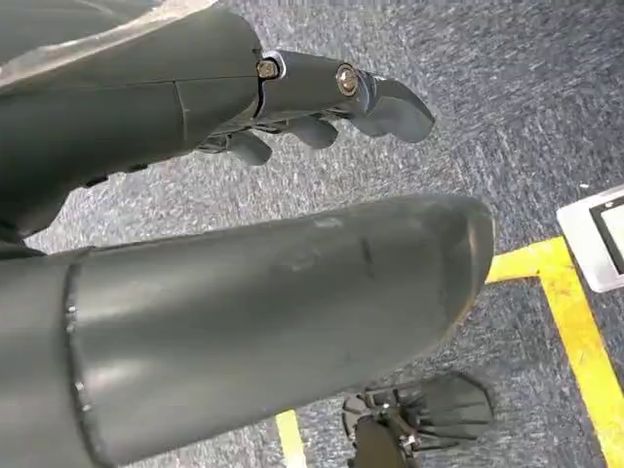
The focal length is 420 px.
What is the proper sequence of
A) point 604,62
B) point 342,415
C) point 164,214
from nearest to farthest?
point 604,62 → point 342,415 → point 164,214

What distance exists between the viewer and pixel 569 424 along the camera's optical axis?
1.808ft

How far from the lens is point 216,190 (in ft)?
2.929

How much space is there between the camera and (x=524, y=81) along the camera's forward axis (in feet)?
2.001

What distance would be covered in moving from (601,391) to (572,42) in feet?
1.566

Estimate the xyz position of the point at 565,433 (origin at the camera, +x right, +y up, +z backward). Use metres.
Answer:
(0.340, -0.268, -0.552)

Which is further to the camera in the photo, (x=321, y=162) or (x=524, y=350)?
(x=321, y=162)

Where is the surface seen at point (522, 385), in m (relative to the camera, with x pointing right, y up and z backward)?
(0.296, -0.214, -0.582)

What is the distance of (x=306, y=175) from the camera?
0.786 metres

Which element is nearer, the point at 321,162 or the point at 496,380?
the point at 496,380

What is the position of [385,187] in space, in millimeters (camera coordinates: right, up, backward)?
(124, 78, -707)

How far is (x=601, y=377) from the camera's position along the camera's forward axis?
538 mm

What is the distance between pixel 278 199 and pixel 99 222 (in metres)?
0.561

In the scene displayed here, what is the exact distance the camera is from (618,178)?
0.543 m

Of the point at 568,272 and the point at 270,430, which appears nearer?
the point at 568,272

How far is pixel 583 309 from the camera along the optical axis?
1.814 ft

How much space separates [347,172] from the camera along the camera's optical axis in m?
0.745

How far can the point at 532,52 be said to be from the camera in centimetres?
60.7

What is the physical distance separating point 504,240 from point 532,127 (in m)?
0.168

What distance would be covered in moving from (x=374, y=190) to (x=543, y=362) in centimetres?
36.0

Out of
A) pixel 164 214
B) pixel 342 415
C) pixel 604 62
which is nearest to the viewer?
pixel 604 62

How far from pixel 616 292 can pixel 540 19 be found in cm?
40.0

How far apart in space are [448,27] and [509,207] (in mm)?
309
